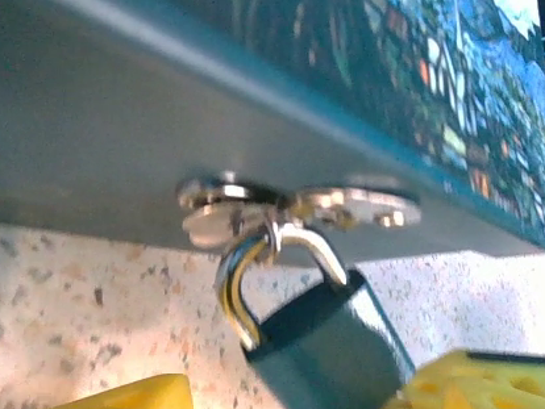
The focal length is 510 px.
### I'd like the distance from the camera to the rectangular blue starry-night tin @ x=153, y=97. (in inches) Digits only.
1.9

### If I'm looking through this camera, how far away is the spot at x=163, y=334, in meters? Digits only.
0.119

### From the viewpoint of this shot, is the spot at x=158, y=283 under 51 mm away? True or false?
False.

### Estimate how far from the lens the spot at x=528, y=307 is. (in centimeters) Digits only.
36.4

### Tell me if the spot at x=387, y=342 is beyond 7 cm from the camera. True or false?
True.

